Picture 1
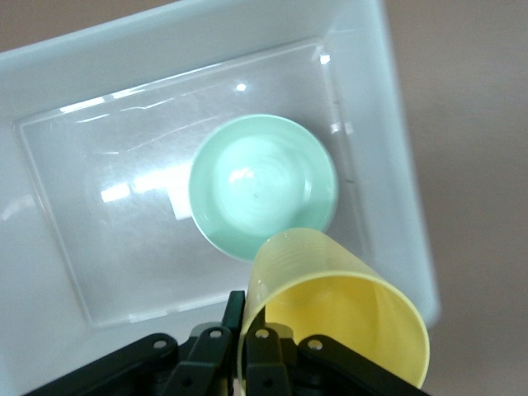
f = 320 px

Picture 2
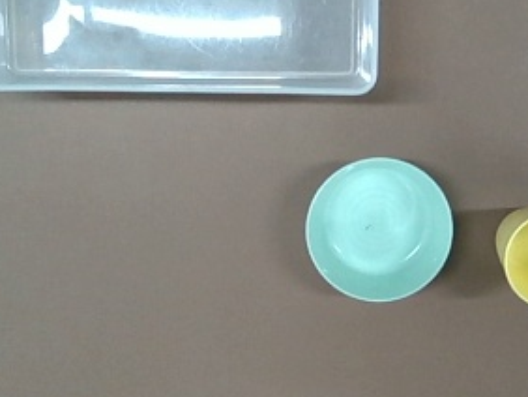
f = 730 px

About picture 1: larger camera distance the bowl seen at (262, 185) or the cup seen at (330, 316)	bowl
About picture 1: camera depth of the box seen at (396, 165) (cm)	21.2
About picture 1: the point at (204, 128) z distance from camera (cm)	30.3
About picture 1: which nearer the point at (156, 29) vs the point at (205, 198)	point at (156, 29)
